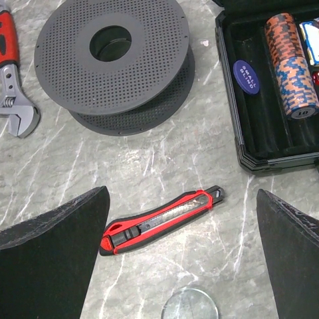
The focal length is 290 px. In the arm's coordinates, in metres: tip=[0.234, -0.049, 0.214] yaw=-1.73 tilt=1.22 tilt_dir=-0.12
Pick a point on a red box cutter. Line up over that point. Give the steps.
Red box cutter: pixel (162, 218)
Spot straight below the gripper: (203, 231)
Gap right in the picture ~ -0.048 m
Gap up in the picture ~ 0.014 m
Picture right, in the arm's axes = (cos(yaw), sin(yaw)) = (cos(-1.73), sin(-1.73)) = (-0.159, -0.987)
Picture up, in the arm's axes = (-sin(yaw), cos(yaw)) = (0.987, -0.159)
Move = gap right * picture right + gap up * picture up = -0.048 * (-0.159, -0.987) + 0.014 * (0.987, -0.159) = (0.021, 0.045) m
Target = tip + move = (0.234, -0.049) + (0.021, 0.045) = (0.255, -0.004) m
Length of the move = sqrt(0.021**2 + 0.045**2) = 0.050 m
Already lined up (within 0.02 m)? 0.050 >= 0.02, so no
